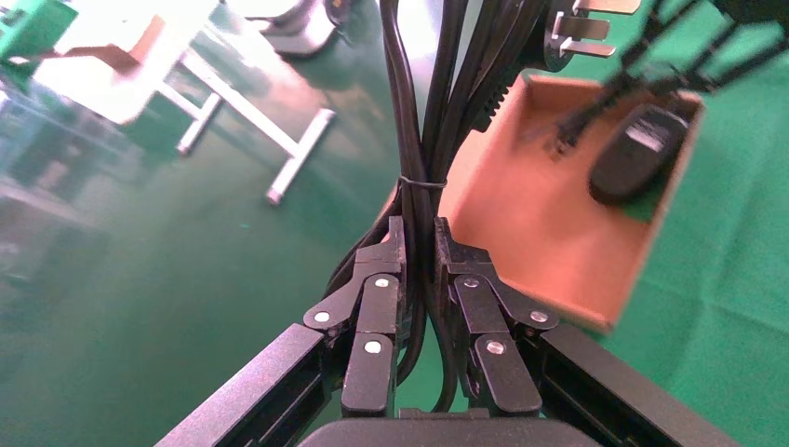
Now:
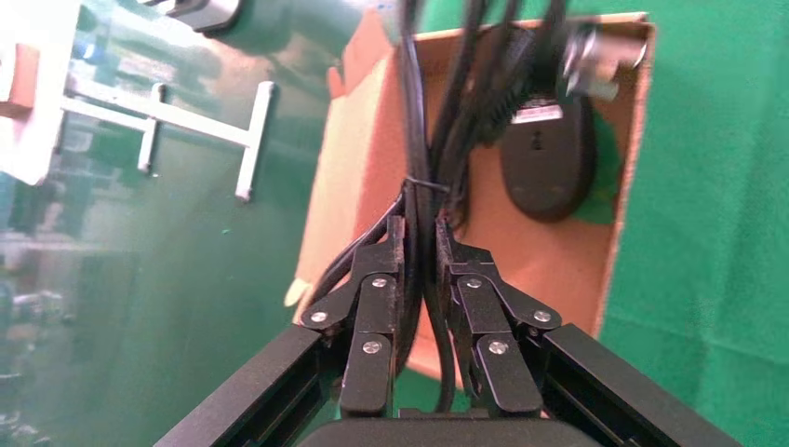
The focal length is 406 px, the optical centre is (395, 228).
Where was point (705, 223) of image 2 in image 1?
[693, 216]
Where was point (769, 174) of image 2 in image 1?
[736, 193]
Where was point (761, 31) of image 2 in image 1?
[742, 114]
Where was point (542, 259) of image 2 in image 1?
[581, 223]
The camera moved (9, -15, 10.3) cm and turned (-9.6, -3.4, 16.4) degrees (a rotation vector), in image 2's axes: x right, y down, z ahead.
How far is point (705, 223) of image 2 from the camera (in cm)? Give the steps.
Match in image 1: (693, 216)
Lens distortion: small
Corrected for the turn = (693, 216) rotated by (9.6, 3.4, -16.4) degrees = (717, 50)
Disparity in y = 50 - 223 = -173 px
Pixels from centre = 50 - 228 = -178 px
Depth = (focal length × move down - pixels from centre × move ahead) / disparity = (406 × (-15) - (-178) × 10.3) / (-173) = (-6090 - (-1833.4)) / (-173) = -4256.6 / (-173) = 24.6 cm
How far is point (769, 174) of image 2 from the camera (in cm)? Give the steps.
Match in image 1: (736, 193)
Lens distortion: small
Corrected for the turn = (736, 193) rotated by (9.6, 3.4, -16.4) degrees = (761, 9)
Disparity in y = 9 - 174 = -165 px
Pixels from centre = 9 - 228 = -219 px
Depth = (focal length × move down - pixels from centre × move ahead) / disparity = (406 × (-15) - (-219) × 10.3) / (-165) = (-6090 - (-2255.7)) / (-165) = -3834.3 / (-165) = 23.2 cm
